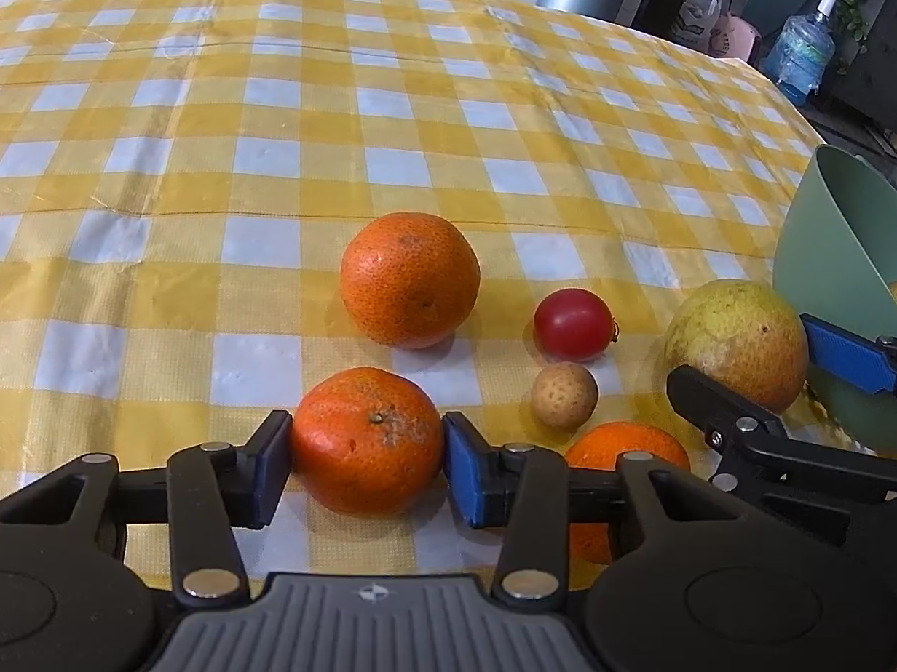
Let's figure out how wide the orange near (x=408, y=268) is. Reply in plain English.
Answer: Approximately 4.7 cm.
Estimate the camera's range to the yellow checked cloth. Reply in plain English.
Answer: The yellow checked cloth sits about 20.8 cm away.
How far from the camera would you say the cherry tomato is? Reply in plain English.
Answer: Maybe 19.2 cm.
